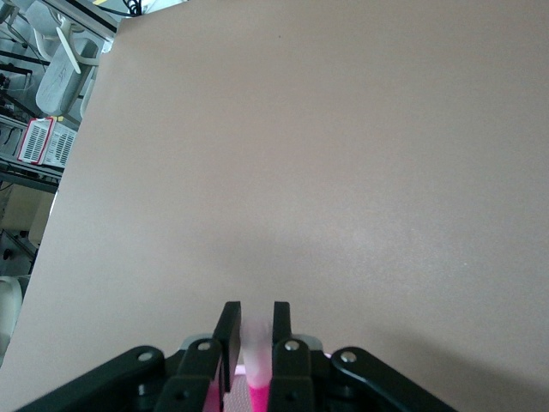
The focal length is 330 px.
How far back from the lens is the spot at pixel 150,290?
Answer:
About 42 cm.
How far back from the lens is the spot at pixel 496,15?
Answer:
About 25 cm.
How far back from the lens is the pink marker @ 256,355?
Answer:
About 16 cm.
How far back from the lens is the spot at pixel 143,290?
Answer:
About 43 cm.
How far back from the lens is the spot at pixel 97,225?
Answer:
About 53 cm.
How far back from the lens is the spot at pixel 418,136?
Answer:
About 27 cm.
